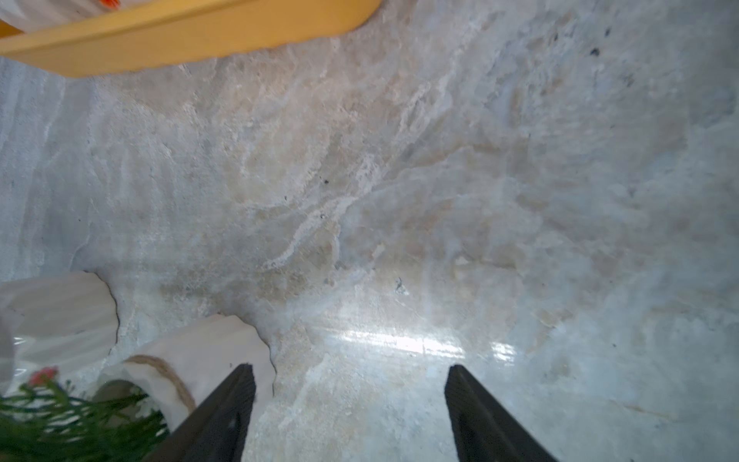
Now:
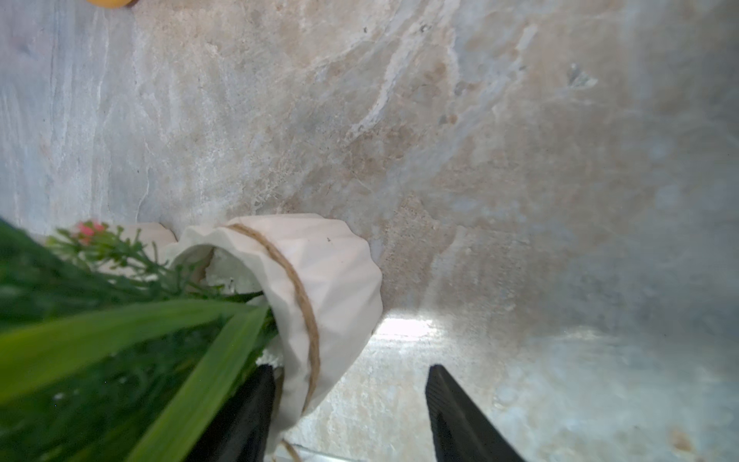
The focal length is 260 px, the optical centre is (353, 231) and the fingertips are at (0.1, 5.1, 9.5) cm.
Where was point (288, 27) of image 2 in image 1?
[231, 166]
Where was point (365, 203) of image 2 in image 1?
[269, 317]
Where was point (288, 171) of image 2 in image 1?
[216, 273]
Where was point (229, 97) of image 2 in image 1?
[176, 196]
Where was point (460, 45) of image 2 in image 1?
[342, 238]
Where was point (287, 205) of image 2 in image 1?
[212, 298]
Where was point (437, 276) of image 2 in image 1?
[309, 381]
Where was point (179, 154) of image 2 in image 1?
[124, 222]
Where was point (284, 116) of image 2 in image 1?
[219, 231]
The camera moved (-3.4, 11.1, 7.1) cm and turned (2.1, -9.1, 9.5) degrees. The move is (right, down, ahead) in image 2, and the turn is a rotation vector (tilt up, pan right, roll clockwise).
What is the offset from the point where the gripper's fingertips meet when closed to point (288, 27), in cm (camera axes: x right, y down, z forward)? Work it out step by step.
Same point in image 1: (231, 166)
Lens distortion: small
Corrected for the turn = (231, 166) rotated by (-2.1, 9.1, -9.5) degrees = (271, 196)
Parallax in y = 196 - 27 = 169 px
Pixels from centre = 196 - 231 = -35 px
Depth = (focal length * move down - pixels from centre * move ahead) / parallax = (260 * 11.1 - (-35) * 7.1) / 169 = (2886 - (-248.5)) / 169 = 3134.5 / 169 = 18.5 cm
Right of the camera ~ -4.7 cm
Down from the camera ~ -13.6 cm
Offset = (right, down, depth) - fingertips = (-4.7, -13.6, 18.5) - (0.1, 5.1, 9.5) = (-4.8, -18.7, 9.0) cm
Between the fingers? no
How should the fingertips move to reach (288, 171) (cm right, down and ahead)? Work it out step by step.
Same point in image 1: (216, 273)
Lens distortion: small
Corrected for the turn = (216, 273) rotated by (-2.1, 9.1, -9.5) degrees = (273, 297)
Parallax in y = 297 - 171 = 126 px
Pixels from centre = 297 - 231 = 66 px
Depth = (focal length * move down - pixels from centre * move ahead) / parallax = (260 * 11.1 - 66 * 7.1) / 126 = (2886 - 468.6) / 126 = 2417.4 / 126 = 19.2 cm
Right of the camera ~ -4.9 cm
Down from the camera ~ -4.1 cm
Offset = (right, down, depth) - fingertips = (-4.9, -4.1, 19.2) - (0.1, 5.1, 9.5) = (-5.0, -9.2, 9.7) cm
Between the fingers? no
